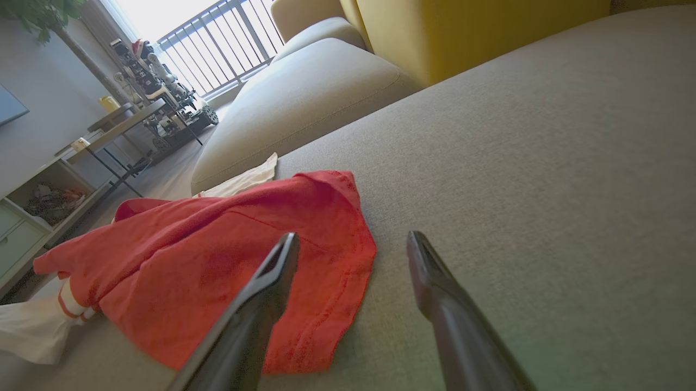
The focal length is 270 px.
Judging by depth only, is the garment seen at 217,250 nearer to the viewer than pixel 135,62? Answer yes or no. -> Yes
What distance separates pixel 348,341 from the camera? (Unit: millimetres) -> 134 millimetres
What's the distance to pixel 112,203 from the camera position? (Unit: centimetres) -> 194.6 centimetres
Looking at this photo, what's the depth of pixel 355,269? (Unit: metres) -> 0.157 metres
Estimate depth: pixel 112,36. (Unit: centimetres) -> 241.5 centimetres
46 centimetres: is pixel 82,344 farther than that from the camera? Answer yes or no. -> No
